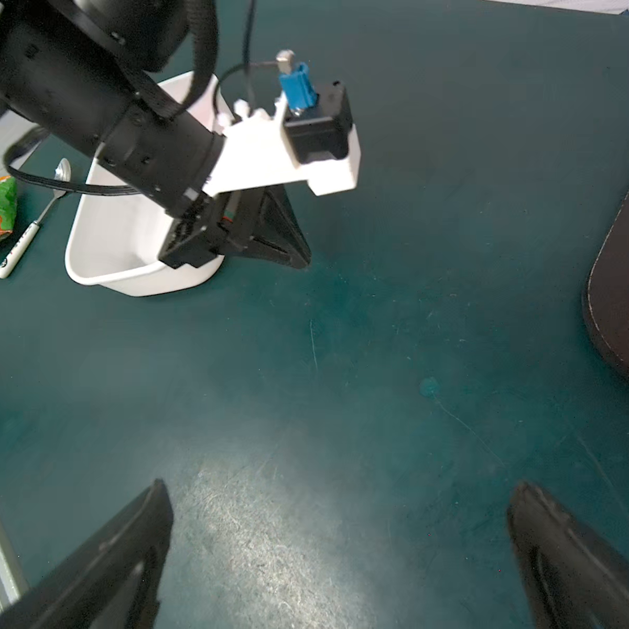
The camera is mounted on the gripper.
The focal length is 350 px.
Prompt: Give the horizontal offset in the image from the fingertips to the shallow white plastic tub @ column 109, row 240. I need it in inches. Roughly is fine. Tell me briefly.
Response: Estimate: 11 inches to the left.

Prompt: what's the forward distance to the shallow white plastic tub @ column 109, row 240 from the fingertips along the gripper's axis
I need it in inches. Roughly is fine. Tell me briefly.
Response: That'd be 14 inches.

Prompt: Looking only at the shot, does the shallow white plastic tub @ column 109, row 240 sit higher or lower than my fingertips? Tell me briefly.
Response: The shallow white plastic tub @ column 109, row 240 is higher in the shot.

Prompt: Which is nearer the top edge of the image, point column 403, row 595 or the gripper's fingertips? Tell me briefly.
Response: The gripper's fingertips are closer to the top edge than point column 403, row 595.

